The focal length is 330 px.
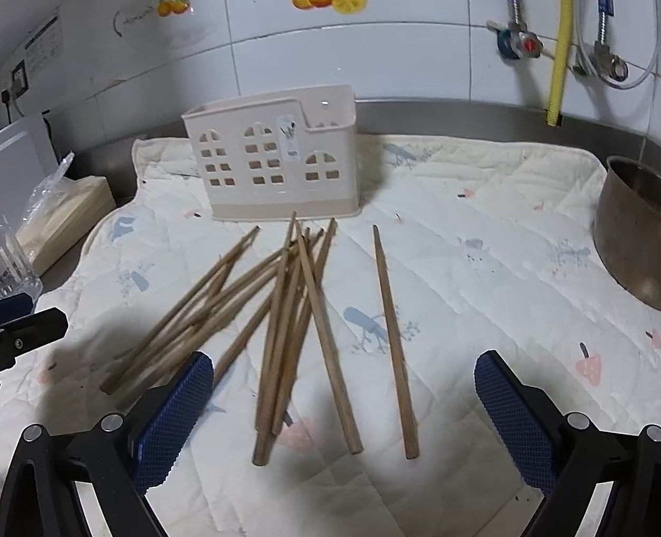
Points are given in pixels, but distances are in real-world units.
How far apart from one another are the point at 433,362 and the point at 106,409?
254 millimetres

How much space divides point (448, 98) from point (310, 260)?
0.293 m

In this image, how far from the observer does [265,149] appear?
32.5 cm

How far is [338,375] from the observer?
209 millimetres

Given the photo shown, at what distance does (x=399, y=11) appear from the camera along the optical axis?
1.032ft

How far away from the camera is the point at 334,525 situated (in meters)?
0.133

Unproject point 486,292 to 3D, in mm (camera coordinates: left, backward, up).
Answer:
(-132, -254, -20)

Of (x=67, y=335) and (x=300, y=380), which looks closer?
(x=300, y=380)

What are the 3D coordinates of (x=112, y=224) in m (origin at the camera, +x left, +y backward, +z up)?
(0.333, -0.414, 0.066)

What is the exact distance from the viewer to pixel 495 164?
0.378m

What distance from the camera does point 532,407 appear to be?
0.225 ft

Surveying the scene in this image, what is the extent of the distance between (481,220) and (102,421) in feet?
1.223

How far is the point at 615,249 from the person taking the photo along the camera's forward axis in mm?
228

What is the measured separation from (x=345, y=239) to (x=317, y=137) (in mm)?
109

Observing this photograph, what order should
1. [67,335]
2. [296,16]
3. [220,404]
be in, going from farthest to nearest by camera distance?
[296,16]
[67,335]
[220,404]

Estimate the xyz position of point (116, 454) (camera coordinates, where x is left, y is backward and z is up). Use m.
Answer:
(0.049, -0.053, -0.042)

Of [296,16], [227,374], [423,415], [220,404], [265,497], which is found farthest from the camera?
[296,16]

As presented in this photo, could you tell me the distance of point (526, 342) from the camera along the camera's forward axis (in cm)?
20.6

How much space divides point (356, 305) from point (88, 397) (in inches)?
9.72

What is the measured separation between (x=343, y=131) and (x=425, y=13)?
0.710 feet

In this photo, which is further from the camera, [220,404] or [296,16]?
[296,16]

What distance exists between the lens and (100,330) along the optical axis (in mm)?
265

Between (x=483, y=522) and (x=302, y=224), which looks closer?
(x=483, y=522)
